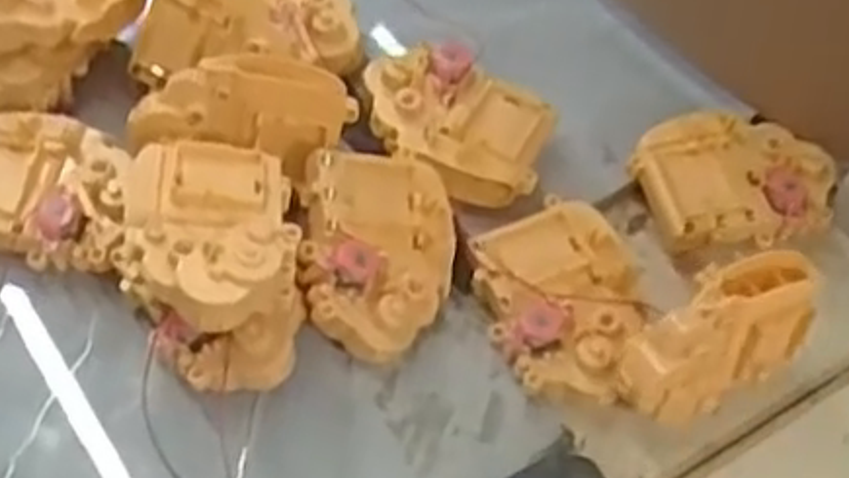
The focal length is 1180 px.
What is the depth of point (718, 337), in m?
0.513
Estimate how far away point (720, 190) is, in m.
0.585
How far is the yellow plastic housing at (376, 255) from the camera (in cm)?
55.5
